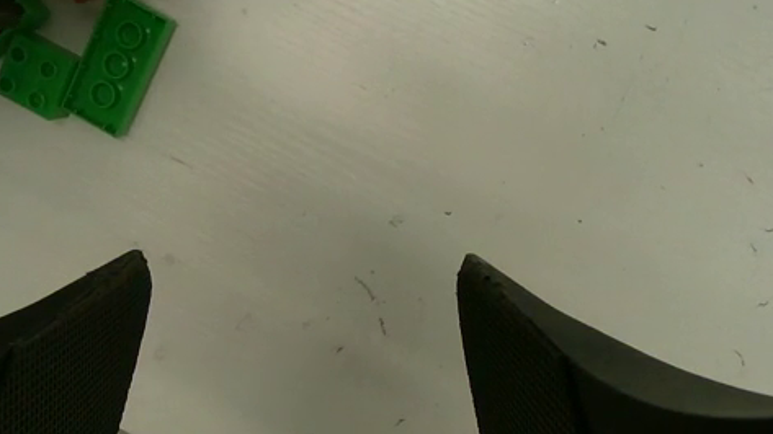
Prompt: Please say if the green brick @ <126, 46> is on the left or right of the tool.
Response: left

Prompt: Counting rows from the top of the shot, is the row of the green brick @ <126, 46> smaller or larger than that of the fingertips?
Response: smaller

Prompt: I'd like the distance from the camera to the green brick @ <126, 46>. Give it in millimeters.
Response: 304

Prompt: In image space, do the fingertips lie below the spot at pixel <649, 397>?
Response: no

